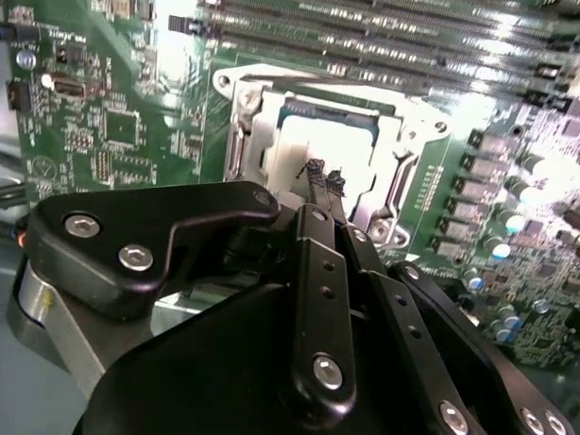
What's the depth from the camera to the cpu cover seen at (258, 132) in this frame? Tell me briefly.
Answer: The depth is 160 mm.
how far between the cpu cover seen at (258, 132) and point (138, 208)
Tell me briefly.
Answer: Somewhere around 85 mm.
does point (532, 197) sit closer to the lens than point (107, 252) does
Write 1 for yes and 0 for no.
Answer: 0
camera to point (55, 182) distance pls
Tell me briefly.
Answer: It's roughly 186 mm from the lens.
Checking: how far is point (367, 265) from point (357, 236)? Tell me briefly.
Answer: Best guess: 20 mm.
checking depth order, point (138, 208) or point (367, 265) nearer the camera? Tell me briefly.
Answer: Point (138, 208) is the nearer one.
